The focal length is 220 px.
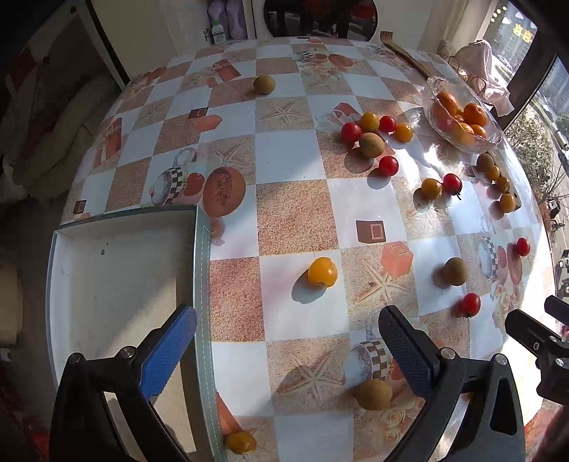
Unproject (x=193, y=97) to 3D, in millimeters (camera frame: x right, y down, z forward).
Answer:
(-132, -206, 243)

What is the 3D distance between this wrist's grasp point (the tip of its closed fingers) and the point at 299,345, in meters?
0.048

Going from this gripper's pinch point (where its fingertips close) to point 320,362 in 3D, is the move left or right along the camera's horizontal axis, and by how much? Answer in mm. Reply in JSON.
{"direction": "right", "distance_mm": 26}

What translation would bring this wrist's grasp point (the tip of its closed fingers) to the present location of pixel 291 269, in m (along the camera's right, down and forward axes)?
(0.004, -0.014, 0.038)

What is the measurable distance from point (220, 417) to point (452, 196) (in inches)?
12.08

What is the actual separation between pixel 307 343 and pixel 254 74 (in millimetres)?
346

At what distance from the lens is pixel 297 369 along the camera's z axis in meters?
0.145

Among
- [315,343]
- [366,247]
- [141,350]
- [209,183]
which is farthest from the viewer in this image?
[209,183]

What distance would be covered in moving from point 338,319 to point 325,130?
186 millimetres

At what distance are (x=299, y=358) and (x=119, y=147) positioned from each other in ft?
1.119

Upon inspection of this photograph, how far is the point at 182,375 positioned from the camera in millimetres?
141

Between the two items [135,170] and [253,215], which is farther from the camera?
[135,170]

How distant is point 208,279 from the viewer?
160 millimetres

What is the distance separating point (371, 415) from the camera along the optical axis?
0.129 metres

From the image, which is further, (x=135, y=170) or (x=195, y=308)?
(x=135, y=170)

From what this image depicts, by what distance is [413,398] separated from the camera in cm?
13.0

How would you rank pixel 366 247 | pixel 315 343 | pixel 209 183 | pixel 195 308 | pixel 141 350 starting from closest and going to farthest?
1. pixel 141 350
2. pixel 195 308
3. pixel 315 343
4. pixel 366 247
5. pixel 209 183

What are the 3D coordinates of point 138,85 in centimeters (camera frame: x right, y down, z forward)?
(-29.1, -30.9, 27.3)

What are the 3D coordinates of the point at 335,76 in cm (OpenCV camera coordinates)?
(7.0, -23.9, 24.4)

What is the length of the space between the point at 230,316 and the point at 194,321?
0.058 m

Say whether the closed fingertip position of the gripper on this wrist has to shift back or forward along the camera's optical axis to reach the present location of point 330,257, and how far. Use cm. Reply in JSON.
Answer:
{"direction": "forward", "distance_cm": 4.0}

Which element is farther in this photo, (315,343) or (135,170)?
(135,170)

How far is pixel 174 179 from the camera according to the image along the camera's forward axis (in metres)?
0.199

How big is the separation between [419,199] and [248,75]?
0.942ft

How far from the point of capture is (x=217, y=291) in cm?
16.5

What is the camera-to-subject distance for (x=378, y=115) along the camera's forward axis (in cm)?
21.8

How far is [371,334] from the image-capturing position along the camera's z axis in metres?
0.151
